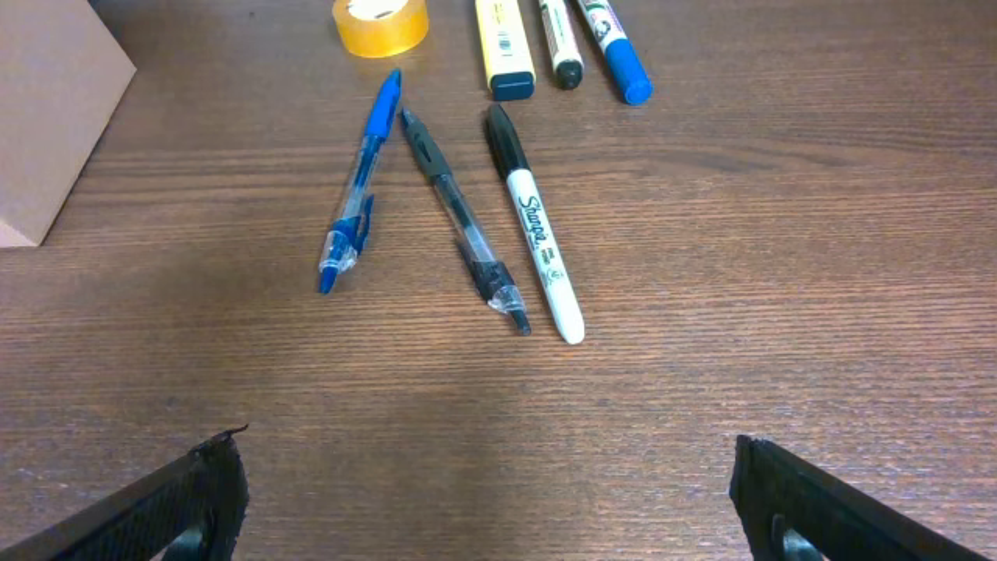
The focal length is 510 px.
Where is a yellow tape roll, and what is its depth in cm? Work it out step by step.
Pixel: (382, 25)
Edges: (338, 28), (427, 28)
Apparent span = 427 - 338 = 89 px
Real span ≈ 5.2 cm
Depth = focal length * real span / apparent span = 510 * 5.2 / 89 = 29.8 cm
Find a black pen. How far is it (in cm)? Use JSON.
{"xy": [493, 279], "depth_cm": 21.1}
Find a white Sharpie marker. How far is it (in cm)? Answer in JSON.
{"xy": [503, 141], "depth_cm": 24.6}
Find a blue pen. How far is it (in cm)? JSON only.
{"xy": [351, 228], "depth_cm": 22.6}
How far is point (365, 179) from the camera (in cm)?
24.4
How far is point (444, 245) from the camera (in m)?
0.229
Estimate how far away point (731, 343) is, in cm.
19.8
